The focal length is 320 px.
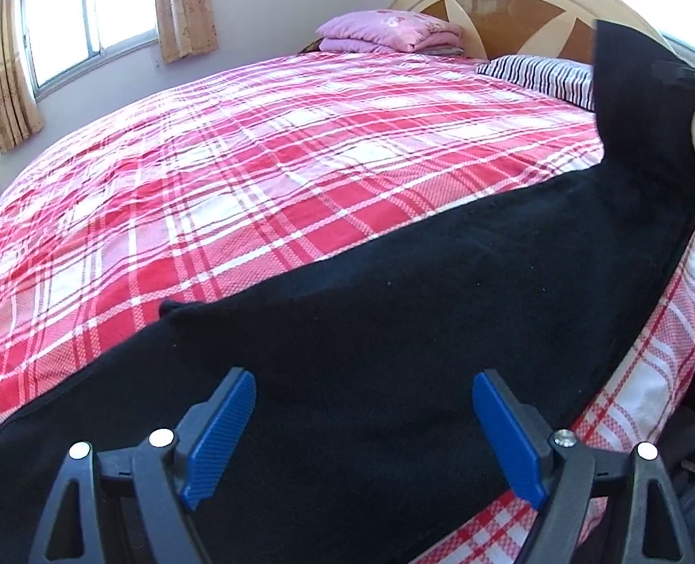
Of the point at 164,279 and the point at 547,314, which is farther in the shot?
the point at 164,279

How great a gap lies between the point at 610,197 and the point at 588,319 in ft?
0.51

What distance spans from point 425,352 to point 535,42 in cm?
134.0

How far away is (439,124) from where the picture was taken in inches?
15.53

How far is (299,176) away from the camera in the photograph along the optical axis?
0.29 m

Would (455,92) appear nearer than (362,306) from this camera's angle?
No

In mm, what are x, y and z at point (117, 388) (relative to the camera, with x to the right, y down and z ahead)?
(-120, 55, 128)

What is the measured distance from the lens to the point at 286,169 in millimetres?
307

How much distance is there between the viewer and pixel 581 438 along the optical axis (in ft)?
0.40

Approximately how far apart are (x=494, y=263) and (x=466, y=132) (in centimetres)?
27.2

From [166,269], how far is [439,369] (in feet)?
0.65

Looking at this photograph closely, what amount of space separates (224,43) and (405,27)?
134.8 centimetres

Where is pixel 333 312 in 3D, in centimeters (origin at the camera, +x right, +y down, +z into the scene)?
(-0.7, 1.5, 16.0)

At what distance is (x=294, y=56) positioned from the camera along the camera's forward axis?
3.633ft

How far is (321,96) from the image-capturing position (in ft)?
1.68

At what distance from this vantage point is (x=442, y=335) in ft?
0.52

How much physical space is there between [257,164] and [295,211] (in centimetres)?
11.4

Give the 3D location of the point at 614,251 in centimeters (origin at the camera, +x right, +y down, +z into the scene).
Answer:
(20.3, -2.4, 18.1)

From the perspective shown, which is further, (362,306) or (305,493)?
(362,306)

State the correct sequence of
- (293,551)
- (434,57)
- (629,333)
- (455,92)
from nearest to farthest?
1. (293,551)
2. (629,333)
3. (455,92)
4. (434,57)

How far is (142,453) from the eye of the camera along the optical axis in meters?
0.06

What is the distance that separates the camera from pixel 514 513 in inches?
4.21

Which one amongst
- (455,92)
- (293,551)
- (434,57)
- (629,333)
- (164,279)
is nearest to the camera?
(293,551)
